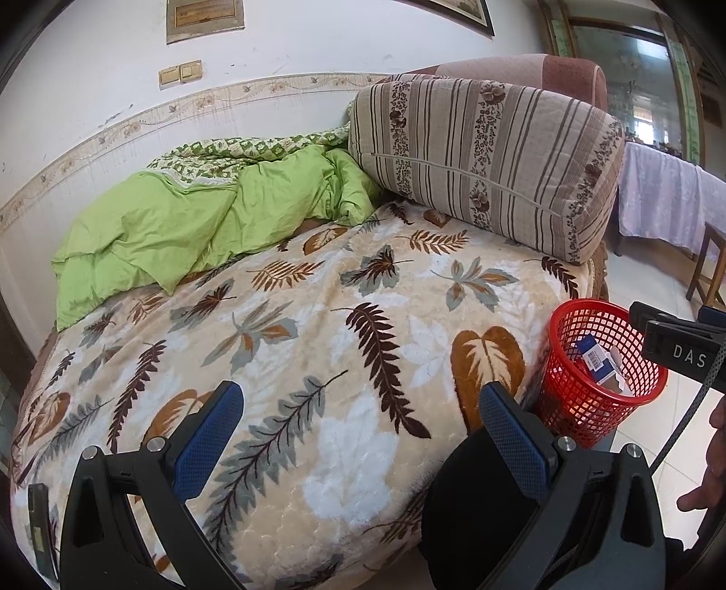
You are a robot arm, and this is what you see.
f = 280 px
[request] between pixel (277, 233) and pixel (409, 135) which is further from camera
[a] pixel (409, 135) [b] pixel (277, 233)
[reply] [b] pixel (277, 233)
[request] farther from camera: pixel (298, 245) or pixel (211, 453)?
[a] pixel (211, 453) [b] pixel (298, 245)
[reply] [b] pixel (298, 245)
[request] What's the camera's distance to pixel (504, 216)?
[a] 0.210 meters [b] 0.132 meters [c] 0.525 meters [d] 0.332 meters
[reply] [c] 0.525 meters
